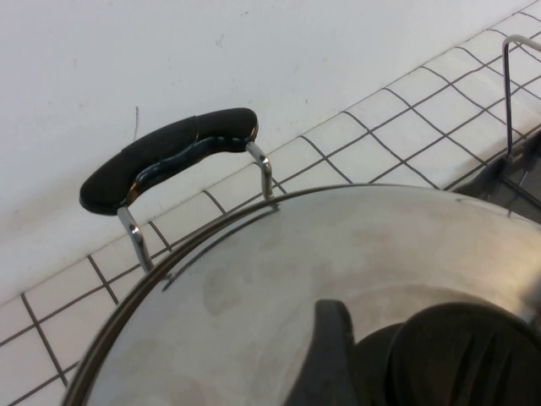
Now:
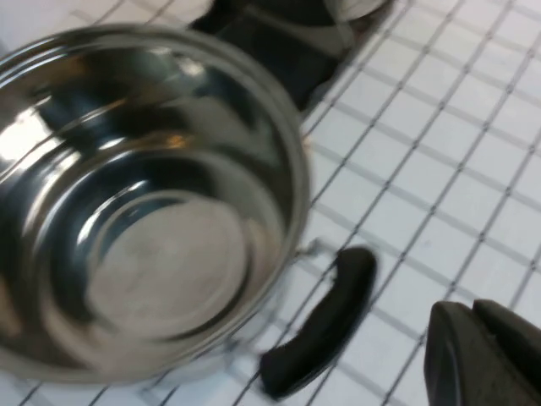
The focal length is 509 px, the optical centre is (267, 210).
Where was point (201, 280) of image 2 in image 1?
out of view
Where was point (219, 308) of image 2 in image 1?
out of view
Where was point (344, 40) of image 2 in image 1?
out of view
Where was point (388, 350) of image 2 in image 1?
out of view
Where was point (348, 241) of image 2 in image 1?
out of view
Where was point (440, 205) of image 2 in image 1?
out of view
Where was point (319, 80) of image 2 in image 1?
out of view
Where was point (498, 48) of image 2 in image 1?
out of view
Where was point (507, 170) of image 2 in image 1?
out of view
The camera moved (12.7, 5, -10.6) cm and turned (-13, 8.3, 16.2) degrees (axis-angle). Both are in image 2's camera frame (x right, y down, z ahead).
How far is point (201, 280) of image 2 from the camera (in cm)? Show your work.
Same point in image 1: out of view, so can't triangulate
Estimated depth ≈ 40.1 cm
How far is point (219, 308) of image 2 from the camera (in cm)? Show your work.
Same point in image 1: out of view, so can't triangulate
Estimated depth ≈ 39.1 cm
